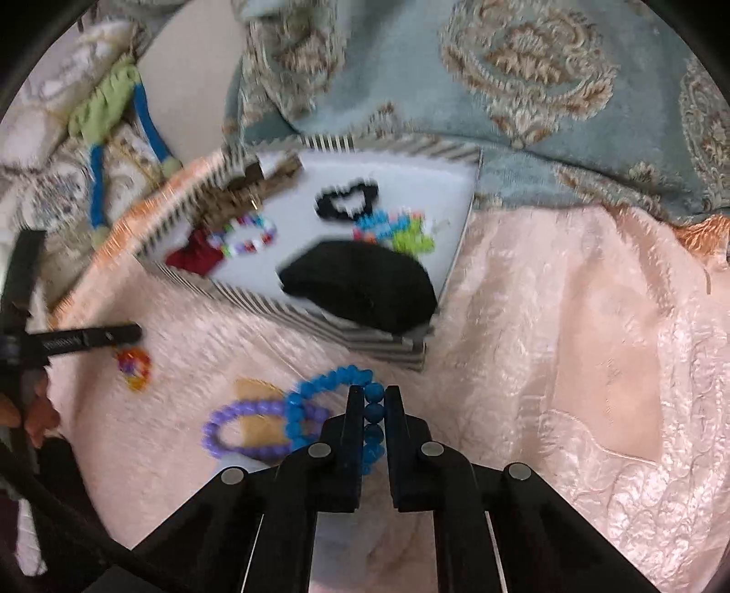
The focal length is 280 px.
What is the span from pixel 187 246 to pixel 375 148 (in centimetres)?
22.9

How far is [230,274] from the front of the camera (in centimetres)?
22.6

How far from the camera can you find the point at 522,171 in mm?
232

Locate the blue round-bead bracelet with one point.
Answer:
(329,388)

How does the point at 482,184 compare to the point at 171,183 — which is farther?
the point at 171,183

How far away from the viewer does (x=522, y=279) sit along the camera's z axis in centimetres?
17.3

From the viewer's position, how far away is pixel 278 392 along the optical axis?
163 millimetres

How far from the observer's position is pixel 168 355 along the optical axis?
191 mm

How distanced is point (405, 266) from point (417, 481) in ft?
0.384

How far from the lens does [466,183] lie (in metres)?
0.241

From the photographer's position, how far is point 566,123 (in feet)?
0.623

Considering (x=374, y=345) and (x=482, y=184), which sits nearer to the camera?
(x=374, y=345)

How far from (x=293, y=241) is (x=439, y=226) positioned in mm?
126

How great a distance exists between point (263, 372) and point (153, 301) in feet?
0.586

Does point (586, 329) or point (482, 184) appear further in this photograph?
point (482, 184)

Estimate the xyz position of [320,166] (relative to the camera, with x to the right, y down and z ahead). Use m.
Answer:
(-0.058, -0.191, 0.301)

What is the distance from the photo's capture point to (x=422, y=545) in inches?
3.95

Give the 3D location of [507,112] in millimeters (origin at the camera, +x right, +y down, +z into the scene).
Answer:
(155, -235, 217)
